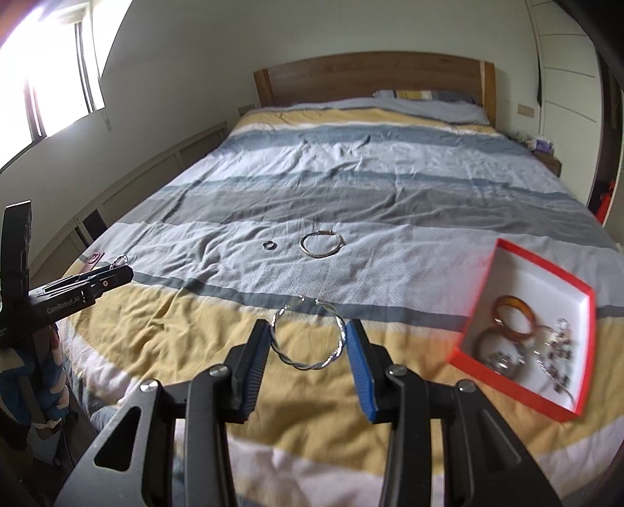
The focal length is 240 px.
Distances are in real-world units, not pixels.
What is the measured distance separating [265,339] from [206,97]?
2.272 metres

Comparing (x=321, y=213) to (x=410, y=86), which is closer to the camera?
(x=321, y=213)

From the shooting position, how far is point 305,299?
1.043 ft

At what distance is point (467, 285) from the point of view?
0.929ft

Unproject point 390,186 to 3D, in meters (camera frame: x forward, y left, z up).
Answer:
(0.526, -0.195, 0.182)

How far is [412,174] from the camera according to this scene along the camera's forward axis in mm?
563

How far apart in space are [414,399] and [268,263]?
34.1 cm

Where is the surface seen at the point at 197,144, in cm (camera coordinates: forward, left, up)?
(168.9, 93.0, 99.5)

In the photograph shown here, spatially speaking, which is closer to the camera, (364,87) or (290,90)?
(364,87)

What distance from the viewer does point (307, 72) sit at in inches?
54.78

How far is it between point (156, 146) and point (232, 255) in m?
1.529

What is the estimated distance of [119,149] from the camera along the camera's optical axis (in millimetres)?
1030

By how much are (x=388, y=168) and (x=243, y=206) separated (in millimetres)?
404

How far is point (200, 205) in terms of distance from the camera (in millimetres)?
615

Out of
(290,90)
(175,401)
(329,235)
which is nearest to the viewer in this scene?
(175,401)

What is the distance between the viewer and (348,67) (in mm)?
1285

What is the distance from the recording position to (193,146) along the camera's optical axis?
1654 millimetres
